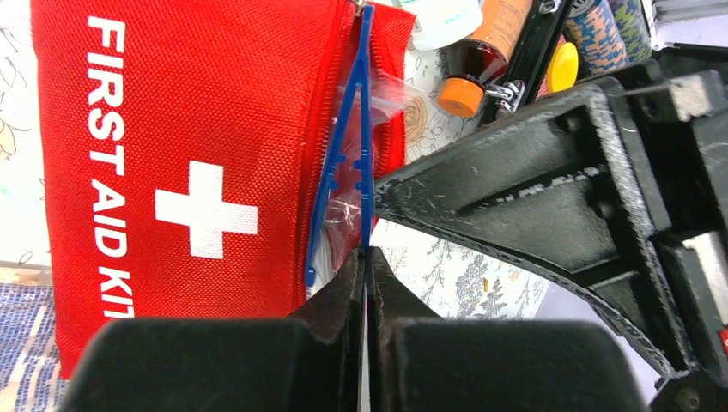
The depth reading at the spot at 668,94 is 0.091 metres.
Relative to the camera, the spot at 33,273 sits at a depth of 0.157 metres.
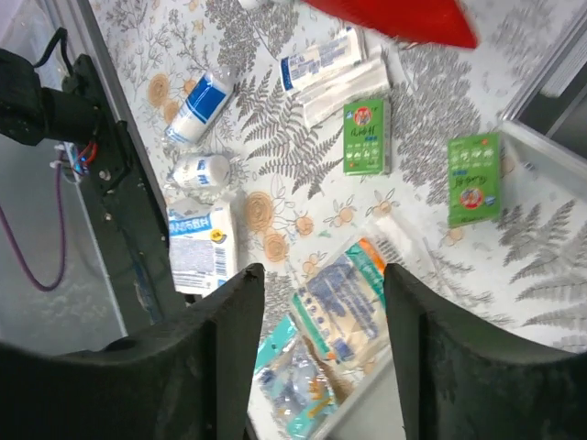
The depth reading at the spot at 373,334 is 0.312 metres.
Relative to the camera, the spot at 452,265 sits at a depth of 0.291 metres.
